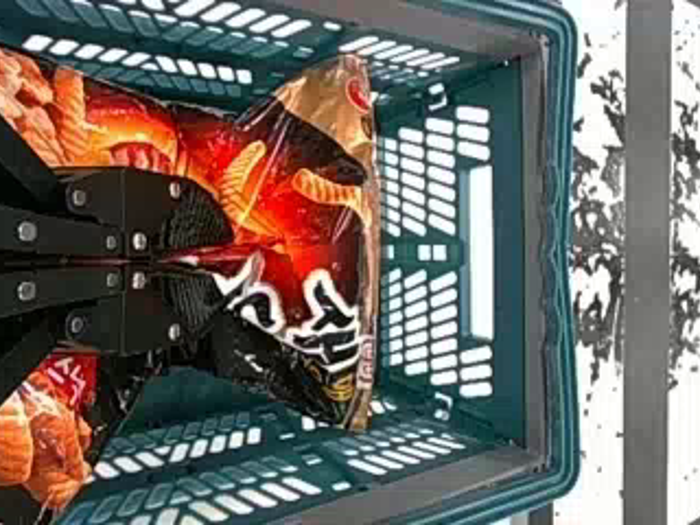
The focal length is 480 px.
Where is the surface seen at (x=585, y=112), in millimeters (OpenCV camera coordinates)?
(820, -523, 1593)

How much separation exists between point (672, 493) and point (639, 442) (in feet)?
1.212

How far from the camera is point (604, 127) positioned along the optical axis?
1648mm

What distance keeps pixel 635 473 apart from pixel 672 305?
0.698 metres

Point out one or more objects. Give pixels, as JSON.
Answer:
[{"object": "crate", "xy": [552, 274]}, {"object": "snack bag", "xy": [337, 235]}]

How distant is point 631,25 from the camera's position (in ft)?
5.621

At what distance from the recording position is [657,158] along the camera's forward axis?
5.950 ft

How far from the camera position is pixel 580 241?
1.589 m

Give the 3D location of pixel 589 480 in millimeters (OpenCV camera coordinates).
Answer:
(857, 781, 1637)

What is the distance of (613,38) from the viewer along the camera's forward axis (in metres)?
1.662

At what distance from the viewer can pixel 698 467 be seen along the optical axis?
2.010 m

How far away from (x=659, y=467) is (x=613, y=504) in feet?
1.067

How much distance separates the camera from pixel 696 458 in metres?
2.002

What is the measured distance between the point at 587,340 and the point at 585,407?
0.240m

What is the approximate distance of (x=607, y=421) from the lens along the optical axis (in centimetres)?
168.1
